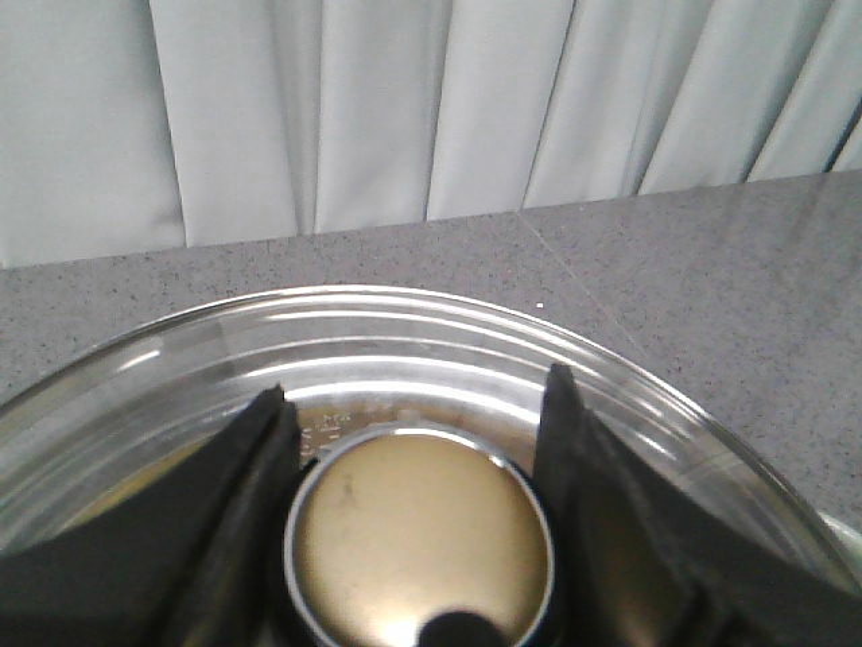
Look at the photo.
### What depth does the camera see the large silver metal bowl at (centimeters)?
17 cm

